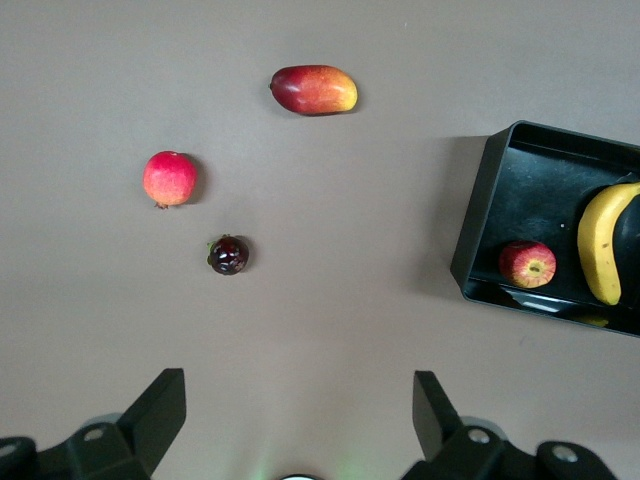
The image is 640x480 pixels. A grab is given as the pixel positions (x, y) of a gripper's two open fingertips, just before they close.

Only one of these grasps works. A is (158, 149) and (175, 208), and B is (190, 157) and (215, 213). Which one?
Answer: A

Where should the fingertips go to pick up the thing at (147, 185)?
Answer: [[166, 148], [177, 209]]

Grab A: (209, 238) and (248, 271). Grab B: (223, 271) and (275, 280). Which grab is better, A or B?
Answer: A

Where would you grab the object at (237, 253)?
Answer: [[213, 234], [247, 272]]

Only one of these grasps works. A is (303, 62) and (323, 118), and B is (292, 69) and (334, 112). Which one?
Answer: A

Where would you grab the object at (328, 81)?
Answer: [[312, 60], [314, 121]]

